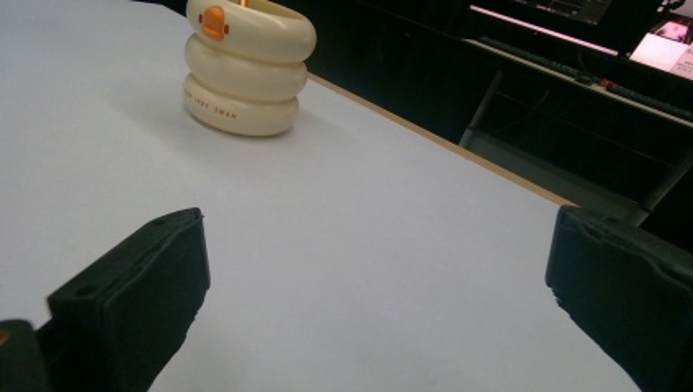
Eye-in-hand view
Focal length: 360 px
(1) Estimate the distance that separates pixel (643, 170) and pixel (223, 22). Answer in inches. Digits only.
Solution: 70.9
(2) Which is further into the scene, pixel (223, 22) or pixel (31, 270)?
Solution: pixel (223, 22)
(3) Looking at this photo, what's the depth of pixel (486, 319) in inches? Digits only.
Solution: 8.3
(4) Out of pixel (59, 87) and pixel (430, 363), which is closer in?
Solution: pixel (430, 363)
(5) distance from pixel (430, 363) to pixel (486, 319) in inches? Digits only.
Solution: 2.2
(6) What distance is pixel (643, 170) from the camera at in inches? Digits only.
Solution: 57.8
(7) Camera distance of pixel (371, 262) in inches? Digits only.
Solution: 8.7
